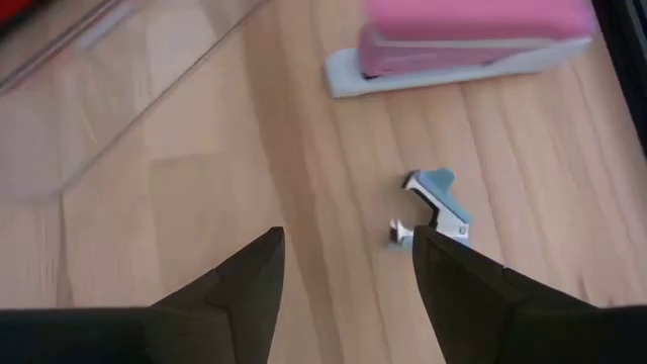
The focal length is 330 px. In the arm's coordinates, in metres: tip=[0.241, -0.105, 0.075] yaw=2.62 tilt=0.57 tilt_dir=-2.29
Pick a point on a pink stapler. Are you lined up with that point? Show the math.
Pink stapler: at (435, 41)
Going straight down, the gripper lands at: (318, 244)
Gap right in the image ~ 0.050 m
Gap up in the image ~ 0.096 m
Image right, in the arm's axes = (cos(yaw), sin(yaw)) = (cos(2.62), sin(2.62)) = (-0.867, 0.498)
Image up, in the arm's axes = (-sin(yaw), cos(yaw)) = (-0.498, -0.867)
Move = gap right * image right + gap up * image up = 0.050 * (-0.867, 0.498) + 0.096 * (-0.498, -0.867) = (-0.091, -0.058) m
New position = tip + move = (0.241, -0.105) + (-0.091, -0.058) = (0.150, -0.163) m
Distance to move = sqrt((-0.091)**2 + (-0.058)**2) = 0.108 m
Lined up (within 0.02 m)? 0.108 >= 0.02, so no
